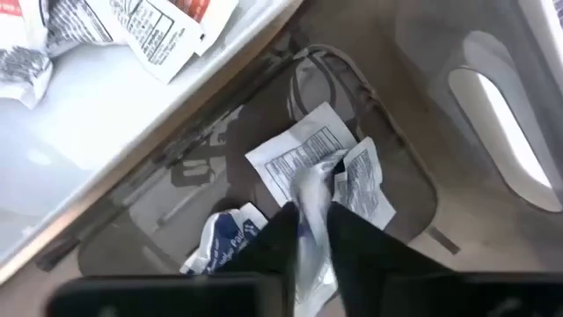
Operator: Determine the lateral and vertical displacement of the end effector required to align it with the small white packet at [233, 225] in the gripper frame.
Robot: Left 3.5 cm / down 2.2 cm
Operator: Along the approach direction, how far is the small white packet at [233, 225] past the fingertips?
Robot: 2.4 cm
